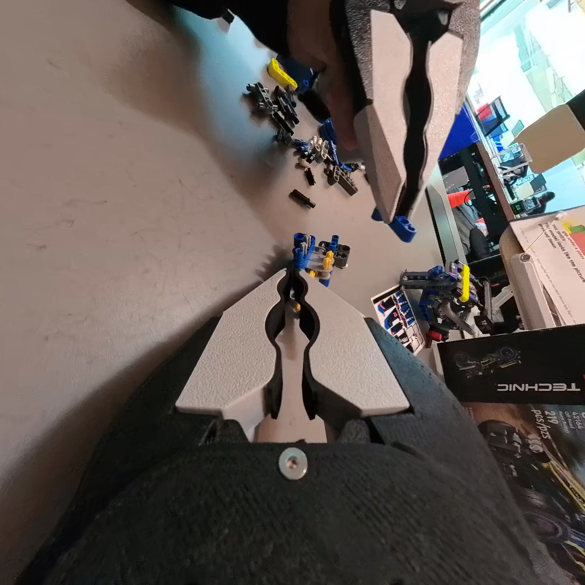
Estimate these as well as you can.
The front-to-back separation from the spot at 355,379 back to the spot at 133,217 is 5.0 cm.
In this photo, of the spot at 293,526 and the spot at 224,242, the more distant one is the spot at 224,242.
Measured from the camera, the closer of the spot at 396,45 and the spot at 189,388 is the spot at 189,388.
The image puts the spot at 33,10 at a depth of 11.7 cm.
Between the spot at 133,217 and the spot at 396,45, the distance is 16.0 cm.
